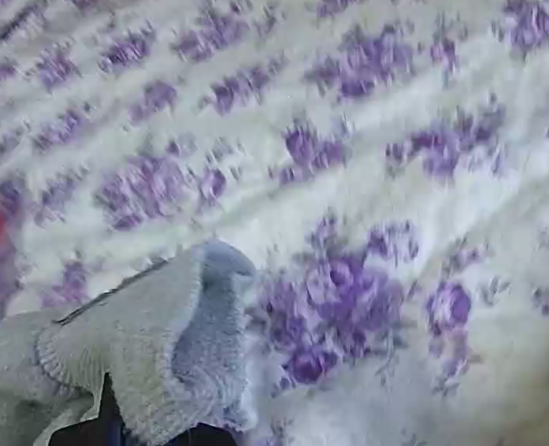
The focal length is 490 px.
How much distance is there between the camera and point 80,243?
299 millimetres

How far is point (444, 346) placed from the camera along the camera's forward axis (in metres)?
0.171

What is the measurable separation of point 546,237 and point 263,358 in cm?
13.0

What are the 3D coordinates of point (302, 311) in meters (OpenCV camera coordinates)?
(0.012, 0.037, 0.207)

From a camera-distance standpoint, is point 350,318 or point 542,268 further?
point 350,318

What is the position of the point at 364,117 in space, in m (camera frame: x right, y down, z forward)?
(0.050, -0.056, 0.257)

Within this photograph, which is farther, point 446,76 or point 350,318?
point 446,76

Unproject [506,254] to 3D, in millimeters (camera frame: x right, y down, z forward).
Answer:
(95, 10, 179)

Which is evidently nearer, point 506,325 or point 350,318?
point 506,325

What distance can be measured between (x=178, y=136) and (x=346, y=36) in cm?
13.5

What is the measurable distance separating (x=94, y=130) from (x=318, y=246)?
0.793 ft

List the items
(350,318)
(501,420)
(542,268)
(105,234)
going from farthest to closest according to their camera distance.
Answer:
(105,234)
(350,318)
(542,268)
(501,420)

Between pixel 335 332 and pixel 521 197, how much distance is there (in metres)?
0.099

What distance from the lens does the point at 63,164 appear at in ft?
1.205

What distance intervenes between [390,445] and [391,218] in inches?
3.80

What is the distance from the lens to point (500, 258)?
180mm

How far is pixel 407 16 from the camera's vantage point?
297 millimetres

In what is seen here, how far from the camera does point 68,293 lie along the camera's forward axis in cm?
27.4

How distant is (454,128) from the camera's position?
22.6cm

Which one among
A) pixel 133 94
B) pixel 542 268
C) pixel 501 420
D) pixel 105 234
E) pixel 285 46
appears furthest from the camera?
pixel 133 94

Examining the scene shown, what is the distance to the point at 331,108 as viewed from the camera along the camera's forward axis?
10.73 inches

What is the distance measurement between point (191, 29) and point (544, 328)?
14.38 inches

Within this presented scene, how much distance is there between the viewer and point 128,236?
28.2cm
